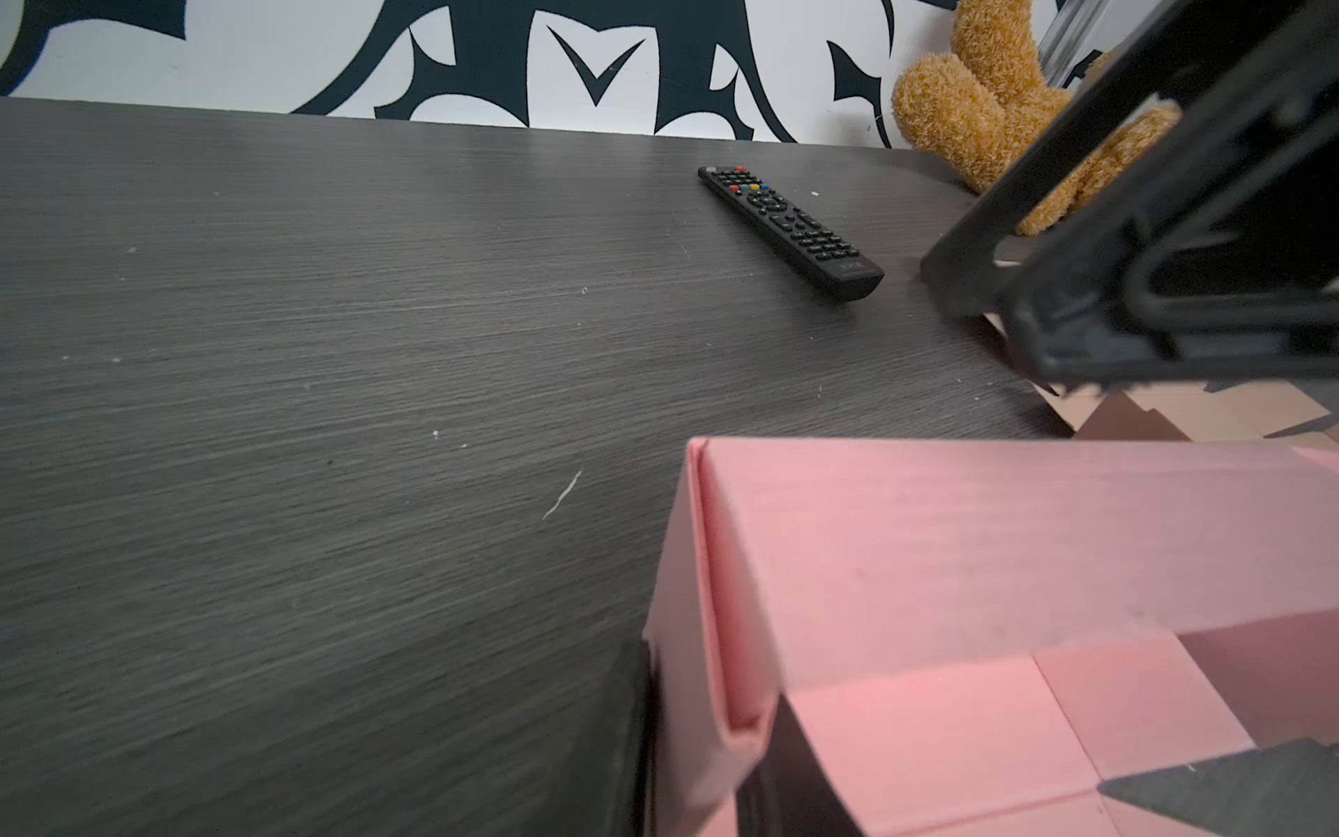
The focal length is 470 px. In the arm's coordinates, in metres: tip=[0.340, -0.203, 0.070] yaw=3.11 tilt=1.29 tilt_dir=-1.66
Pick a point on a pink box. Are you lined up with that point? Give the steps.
Pink box: at (964, 597)
Going straight down, the gripper lands at: (682, 669)
Error right in the picture ≈ 0.030 m
Error up in the picture ≈ -0.005 m (as if seen from straight overhead; perspective puts the point's pixel above the landing spot)
Picture right, in the arm's axes = (cos(yaw), sin(yaw)) = (cos(3.11), sin(3.11)) = (-1.000, 0.032)
Picture up, in the arm's axes = (-sin(yaw), cos(yaw)) = (-0.032, -1.000)
Move = error right × picture right + error up × picture up = 0.030 × (-1.000, 0.032) + (-0.005) × (-0.032, -1.000) = (-0.030, 0.006) m
New position = tip + move = (0.340, -0.203) + (-0.030, 0.006) = (0.310, -0.197) m
Distance to move = √((-0.030)² + 0.006²) = 0.031 m
Lined up (within 0.02 m)? 0.031 ≥ 0.02, so no
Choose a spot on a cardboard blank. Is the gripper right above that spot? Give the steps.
Cardboard blank: at (936, 745)
Going straight down, the gripper lands at: (682, 669)
Error right in the picture ≈ 0.094 m
Error up in the picture ≈ 0.003 m
Picture right, in the arm's axes = (cos(yaw), sin(yaw)) = (cos(3.11), sin(3.11)) = (-1.000, 0.032)
Picture up, in the arm's axes = (-sin(yaw), cos(yaw)) = (-0.032, -1.000)
Move = error right × picture right + error up × picture up = 0.094 × (-1.000, 0.032) + 0.003 × (-0.032, -1.000) = (-0.094, 0.000) m
New position = tip + move = (0.340, -0.203) + (-0.094, 0.000) = (0.246, -0.203) m
Distance to move = √((-0.094)² + 0.000²) = 0.094 m
Lined up (within 0.02 m)? 0.094 ≥ 0.02, so no
